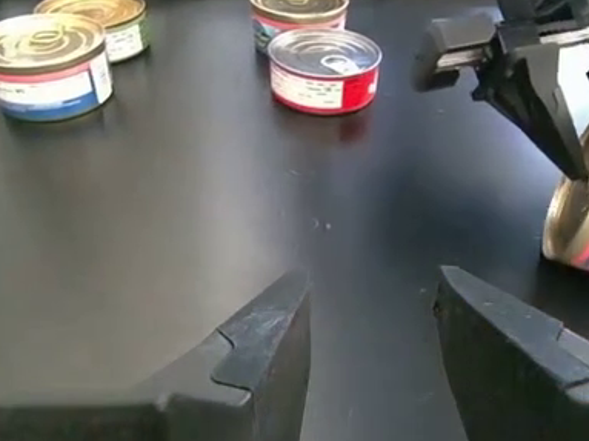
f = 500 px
> Scanning the photo from its right edge to its left, does the centre come before or after the gold-lidded green tin @ <114, 8>?
Before
> Moving sideways at a steady speed, the gold-lidded green tin @ <114, 8> would exit the picture slowest by heading which way, right or left?
Right
